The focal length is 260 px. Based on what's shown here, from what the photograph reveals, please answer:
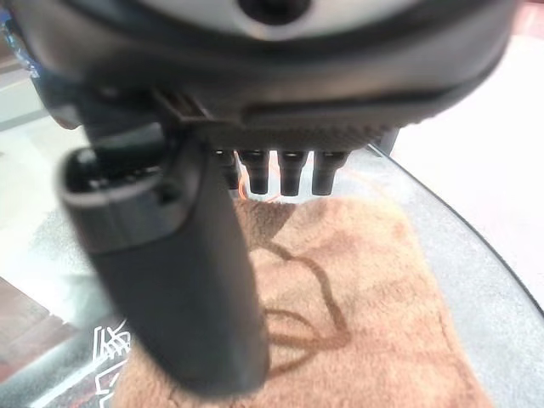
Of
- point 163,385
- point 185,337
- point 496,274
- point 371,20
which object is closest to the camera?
point 371,20

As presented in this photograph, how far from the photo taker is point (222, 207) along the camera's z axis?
65 millimetres

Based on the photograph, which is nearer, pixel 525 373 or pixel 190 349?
pixel 190 349

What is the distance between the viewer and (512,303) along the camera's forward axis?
0.601 ft

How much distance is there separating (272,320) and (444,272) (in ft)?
0.477

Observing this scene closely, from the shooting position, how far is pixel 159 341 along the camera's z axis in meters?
0.063

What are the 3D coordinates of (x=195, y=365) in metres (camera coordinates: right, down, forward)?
(-0.020, 0.041, 0.069)

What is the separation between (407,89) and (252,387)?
0.333 ft

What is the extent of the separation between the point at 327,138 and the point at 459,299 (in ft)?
0.610

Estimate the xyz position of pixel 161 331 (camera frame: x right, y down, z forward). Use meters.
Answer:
(-0.026, 0.028, 0.061)

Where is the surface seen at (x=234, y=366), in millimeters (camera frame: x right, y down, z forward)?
(-10, 45, 76)

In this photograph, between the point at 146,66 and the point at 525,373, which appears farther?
the point at 525,373

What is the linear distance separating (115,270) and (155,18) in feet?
0.152

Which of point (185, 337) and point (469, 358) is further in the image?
point (469, 358)

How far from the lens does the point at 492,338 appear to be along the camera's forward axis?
6.56 inches

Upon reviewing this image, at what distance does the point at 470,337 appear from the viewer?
0.168 meters

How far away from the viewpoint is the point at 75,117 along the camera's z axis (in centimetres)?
5.2

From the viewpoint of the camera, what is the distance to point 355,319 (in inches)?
5.94

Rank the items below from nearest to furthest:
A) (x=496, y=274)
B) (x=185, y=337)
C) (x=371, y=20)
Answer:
(x=371, y=20) < (x=185, y=337) < (x=496, y=274)

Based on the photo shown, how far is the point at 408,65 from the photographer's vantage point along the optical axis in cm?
4.8

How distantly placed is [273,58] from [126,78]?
28 millimetres

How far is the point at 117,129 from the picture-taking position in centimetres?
5.0
